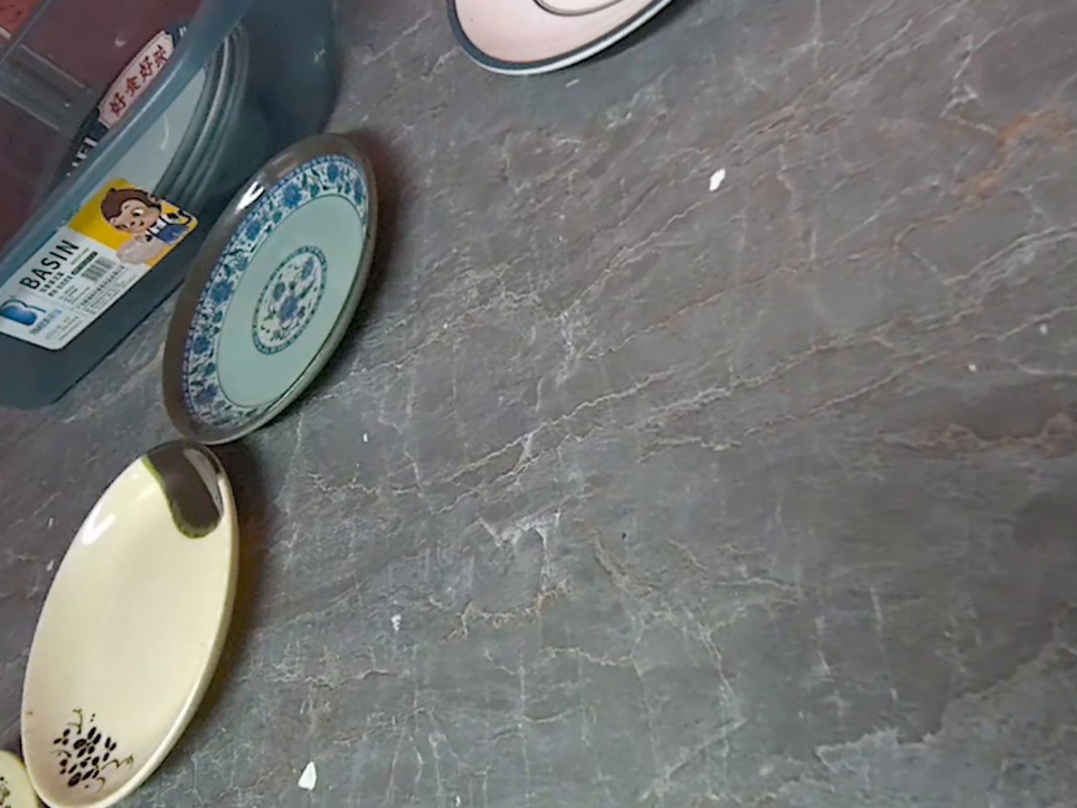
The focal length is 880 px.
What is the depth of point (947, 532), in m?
0.214
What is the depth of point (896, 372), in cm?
23.5
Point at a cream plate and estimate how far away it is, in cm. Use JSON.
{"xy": [129, 635], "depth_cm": 40.3}
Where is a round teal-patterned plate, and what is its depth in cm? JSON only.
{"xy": [268, 299], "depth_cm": 43.5}
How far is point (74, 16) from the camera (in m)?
0.579
